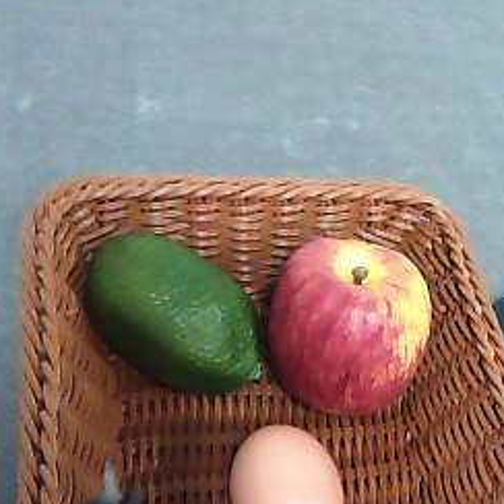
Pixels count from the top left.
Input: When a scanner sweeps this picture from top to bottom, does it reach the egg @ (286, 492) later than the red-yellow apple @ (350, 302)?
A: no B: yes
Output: B
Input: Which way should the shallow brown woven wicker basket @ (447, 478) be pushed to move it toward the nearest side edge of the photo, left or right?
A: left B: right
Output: B
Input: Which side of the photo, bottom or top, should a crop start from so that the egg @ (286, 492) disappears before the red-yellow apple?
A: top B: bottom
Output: B
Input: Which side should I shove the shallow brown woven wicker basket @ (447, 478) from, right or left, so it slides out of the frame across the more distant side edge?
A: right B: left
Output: A
